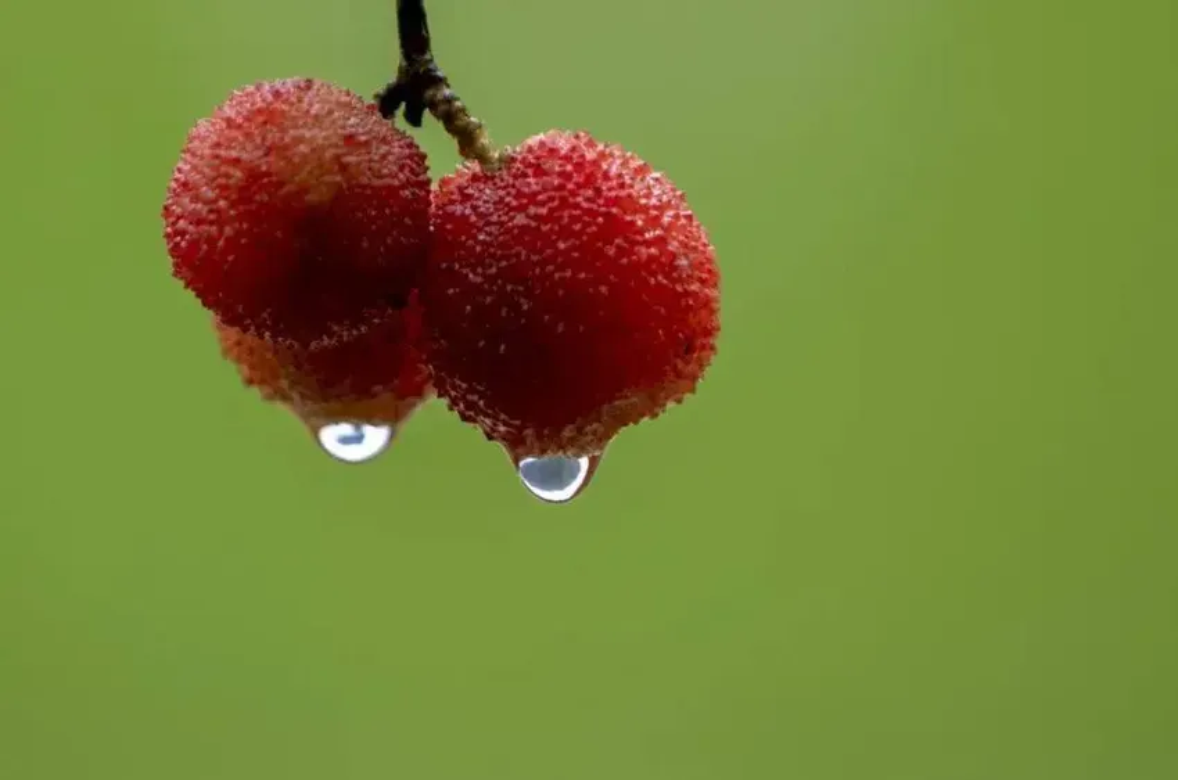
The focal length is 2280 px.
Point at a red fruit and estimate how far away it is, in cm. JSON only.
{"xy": [567, 295], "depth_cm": 12.9}
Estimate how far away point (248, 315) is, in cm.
13.0
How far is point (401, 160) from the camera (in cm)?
12.9
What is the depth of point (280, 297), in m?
0.13
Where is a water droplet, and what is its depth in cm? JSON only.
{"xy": [557, 477], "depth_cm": 14.2}
